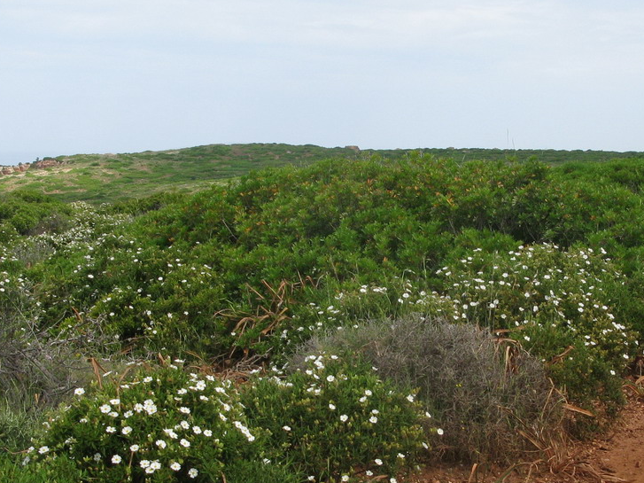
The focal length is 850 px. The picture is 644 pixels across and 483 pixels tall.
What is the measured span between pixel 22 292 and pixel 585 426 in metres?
6.23

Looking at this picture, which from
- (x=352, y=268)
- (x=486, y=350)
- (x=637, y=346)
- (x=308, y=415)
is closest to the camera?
(x=308, y=415)

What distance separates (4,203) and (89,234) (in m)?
8.08

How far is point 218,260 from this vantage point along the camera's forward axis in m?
9.69

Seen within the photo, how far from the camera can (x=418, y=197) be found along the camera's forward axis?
1026 cm

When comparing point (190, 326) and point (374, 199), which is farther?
point (374, 199)

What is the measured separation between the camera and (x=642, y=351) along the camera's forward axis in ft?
24.5

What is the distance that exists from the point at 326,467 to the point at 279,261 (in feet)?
14.1

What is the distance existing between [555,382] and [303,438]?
241cm

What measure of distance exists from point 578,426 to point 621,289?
6.89ft

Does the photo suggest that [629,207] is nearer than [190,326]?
No

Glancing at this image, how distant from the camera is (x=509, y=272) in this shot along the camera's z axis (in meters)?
7.88

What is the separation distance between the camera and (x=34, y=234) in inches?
703

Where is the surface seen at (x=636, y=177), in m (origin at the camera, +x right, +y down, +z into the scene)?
(5.45, -1.10, 14.49)

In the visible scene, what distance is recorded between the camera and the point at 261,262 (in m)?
9.16

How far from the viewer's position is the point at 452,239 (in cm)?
922

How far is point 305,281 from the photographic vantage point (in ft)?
28.4

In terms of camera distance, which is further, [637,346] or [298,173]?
[298,173]

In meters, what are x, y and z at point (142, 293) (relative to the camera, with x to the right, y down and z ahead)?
(-1.91, 0.58, 9.33)

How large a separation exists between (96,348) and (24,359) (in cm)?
153

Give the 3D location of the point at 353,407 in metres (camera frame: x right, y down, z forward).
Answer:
(0.20, 1.04, 5.23)

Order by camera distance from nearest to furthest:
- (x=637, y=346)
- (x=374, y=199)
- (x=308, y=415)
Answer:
1. (x=308, y=415)
2. (x=637, y=346)
3. (x=374, y=199)

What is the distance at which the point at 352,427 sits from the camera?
5094 mm
